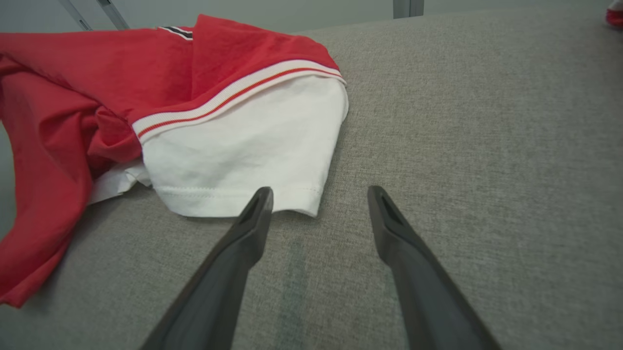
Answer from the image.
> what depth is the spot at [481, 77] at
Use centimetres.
The camera is separated from the spot at [481, 77] by 16.3 cm.
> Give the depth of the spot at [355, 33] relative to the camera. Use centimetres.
In camera coordinates, the spot at [355, 33] has a depth of 28.6 cm.
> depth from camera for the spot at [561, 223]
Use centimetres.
In camera coordinates, the spot at [561, 223] has a depth of 9.6 cm.
